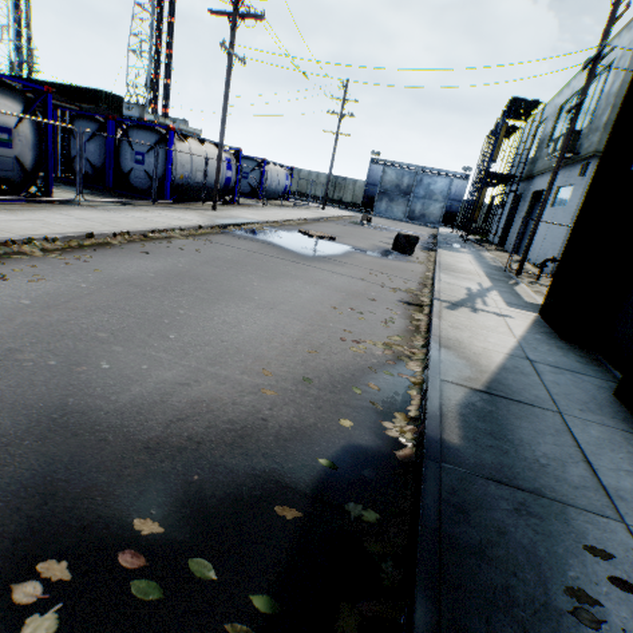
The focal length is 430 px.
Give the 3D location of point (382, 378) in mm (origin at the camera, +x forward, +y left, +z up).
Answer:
(5393, -818, -786)

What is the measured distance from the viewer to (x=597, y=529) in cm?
304

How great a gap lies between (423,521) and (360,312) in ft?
18.3

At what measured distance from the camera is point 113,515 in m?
2.50

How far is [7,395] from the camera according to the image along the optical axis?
11.3 feet

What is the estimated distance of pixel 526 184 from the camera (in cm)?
3096

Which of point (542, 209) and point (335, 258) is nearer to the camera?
point (335, 258)

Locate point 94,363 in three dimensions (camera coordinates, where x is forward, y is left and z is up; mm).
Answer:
(4268, 2280, -486)

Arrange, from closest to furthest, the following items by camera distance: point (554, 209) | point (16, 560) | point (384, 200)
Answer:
point (16, 560) < point (554, 209) < point (384, 200)

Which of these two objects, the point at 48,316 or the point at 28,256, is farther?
the point at 28,256

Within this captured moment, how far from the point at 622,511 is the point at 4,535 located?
4.22 m

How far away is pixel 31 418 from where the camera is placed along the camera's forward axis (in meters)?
3.23

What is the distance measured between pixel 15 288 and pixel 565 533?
687cm

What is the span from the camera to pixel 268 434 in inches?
145

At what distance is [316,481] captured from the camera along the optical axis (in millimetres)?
3217

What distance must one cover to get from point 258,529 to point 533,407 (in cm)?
365

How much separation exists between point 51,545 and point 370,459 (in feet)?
7.81

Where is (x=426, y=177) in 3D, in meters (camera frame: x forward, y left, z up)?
(51.96, -12.78, 16.17)

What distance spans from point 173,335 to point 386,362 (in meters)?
2.86

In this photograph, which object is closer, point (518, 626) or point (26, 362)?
point (518, 626)

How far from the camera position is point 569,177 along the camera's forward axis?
810 inches

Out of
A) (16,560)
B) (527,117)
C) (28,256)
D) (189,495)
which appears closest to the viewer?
(16,560)

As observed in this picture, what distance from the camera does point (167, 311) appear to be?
619cm
